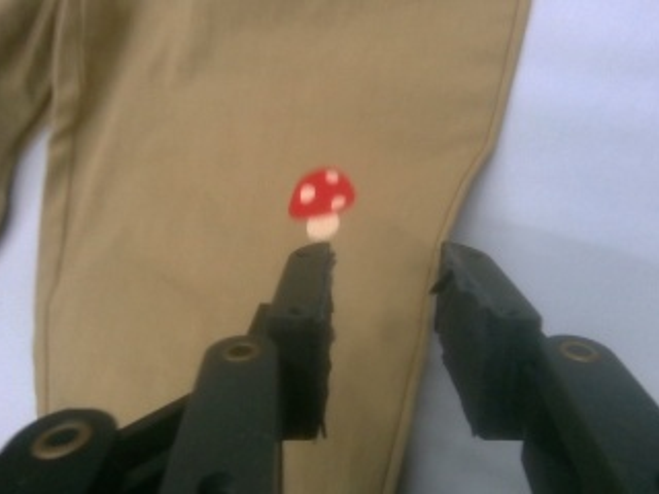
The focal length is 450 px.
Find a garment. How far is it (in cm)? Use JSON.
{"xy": [198, 97], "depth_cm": 19.1}
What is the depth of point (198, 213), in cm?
17.4
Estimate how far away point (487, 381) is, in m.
0.073
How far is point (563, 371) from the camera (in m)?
0.064
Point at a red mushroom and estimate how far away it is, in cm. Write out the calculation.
Location: (322, 196)
Opposite edges: (306, 225), (337, 171)
Apparent span = √((337 − 306)² + (225 − 171)²) = 62 px
Real span ≈ 2.2 cm
Depth = focal length × real span ÷ apparent span = 450 × 2.2 ÷ 62 = 16.0 cm
